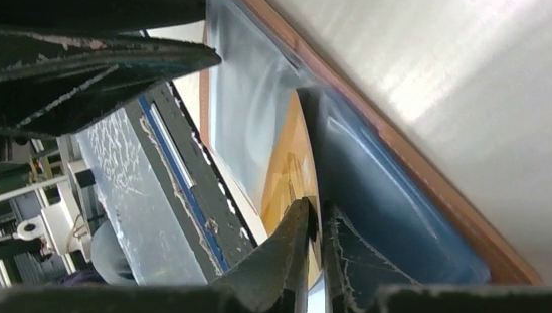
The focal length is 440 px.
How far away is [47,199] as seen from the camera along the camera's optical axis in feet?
12.399

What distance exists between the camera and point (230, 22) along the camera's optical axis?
0.550 feet

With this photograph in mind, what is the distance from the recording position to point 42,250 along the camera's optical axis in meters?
0.992

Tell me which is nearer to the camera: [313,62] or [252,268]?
[252,268]

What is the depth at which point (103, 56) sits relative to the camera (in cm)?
15.1

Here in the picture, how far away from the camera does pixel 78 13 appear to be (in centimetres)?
16.9

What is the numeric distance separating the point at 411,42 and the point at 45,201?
4082 millimetres

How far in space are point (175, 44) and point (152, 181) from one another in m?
0.247

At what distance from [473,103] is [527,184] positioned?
2.2 centimetres

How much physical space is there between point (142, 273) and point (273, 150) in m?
0.543

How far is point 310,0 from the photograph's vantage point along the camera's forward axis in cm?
13.6

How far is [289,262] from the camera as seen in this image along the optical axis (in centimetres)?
9.0

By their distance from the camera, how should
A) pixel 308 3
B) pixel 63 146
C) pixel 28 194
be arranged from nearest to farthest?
1. pixel 308 3
2. pixel 63 146
3. pixel 28 194

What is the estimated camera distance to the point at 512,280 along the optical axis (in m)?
0.098

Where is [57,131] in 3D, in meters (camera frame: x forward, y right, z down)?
(0.186, -0.088, -0.010)

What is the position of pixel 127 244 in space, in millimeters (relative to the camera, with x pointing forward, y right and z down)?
(688, -225, 134)

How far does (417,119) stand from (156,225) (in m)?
0.375

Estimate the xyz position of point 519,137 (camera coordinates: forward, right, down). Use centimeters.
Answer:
(9.0, 5.3, -0.4)

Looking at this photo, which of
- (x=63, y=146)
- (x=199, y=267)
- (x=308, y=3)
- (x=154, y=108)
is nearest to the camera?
(x=308, y=3)

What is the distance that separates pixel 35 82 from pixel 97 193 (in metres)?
0.663

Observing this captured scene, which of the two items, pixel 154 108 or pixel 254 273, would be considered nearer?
pixel 254 273

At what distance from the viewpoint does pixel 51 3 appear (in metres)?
0.161

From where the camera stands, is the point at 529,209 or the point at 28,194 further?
the point at 28,194
